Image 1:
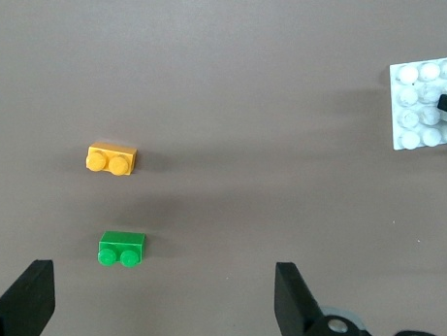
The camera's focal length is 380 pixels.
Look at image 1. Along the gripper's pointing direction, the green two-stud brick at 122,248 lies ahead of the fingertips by 370 millimeters.
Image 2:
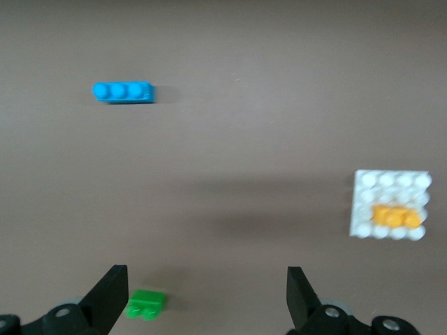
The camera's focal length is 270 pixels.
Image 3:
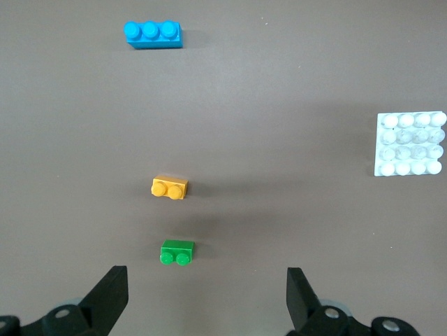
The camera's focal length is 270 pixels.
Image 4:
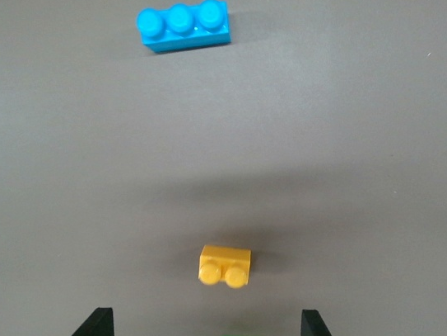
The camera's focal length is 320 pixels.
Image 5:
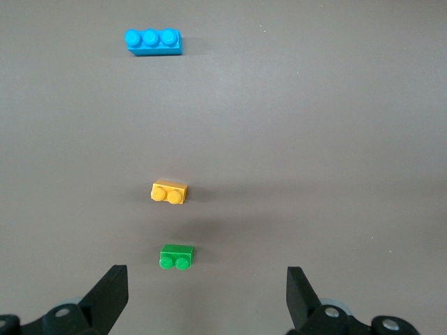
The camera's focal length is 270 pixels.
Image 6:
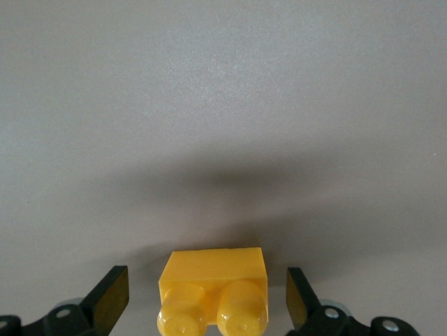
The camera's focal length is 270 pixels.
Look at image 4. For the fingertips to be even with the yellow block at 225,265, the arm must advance 226 millimeters.
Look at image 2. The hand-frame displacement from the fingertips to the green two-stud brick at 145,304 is 149 millimeters to the left, 236 millimeters down and 350 millimeters forward.
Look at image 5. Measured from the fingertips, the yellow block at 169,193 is 361 millimeters away.
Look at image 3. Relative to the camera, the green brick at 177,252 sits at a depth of 546 millimeters.
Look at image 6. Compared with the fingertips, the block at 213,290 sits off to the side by 4 millimeters to the right.
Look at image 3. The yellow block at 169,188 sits 364 millimeters from the gripper's fingertips.
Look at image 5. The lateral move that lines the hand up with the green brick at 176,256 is 90 millimeters to the left.
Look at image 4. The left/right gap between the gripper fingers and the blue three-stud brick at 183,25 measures 36 millimeters to the left.
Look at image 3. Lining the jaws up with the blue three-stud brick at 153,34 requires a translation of 116 millimeters to the left and 271 millimeters up.
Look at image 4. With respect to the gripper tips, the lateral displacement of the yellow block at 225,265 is 5 millimeters to the right.
